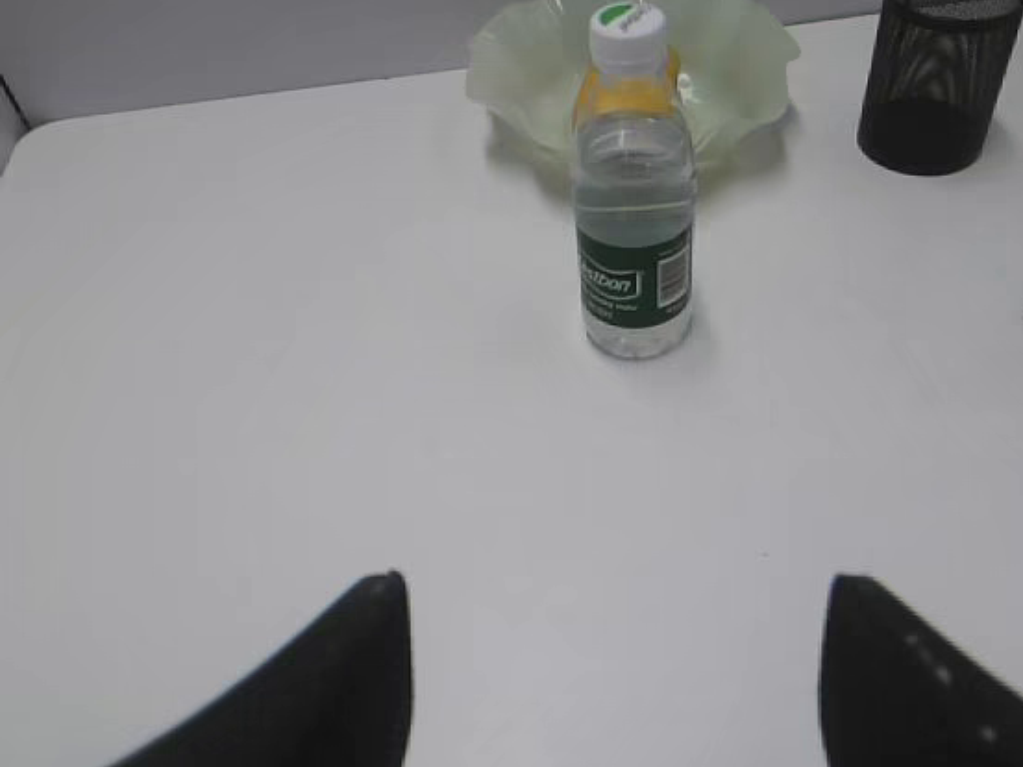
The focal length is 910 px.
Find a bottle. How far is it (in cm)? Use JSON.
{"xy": [633, 207], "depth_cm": 40.8}
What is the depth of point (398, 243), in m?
0.555
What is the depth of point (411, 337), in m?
0.500
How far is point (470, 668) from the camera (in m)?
0.372
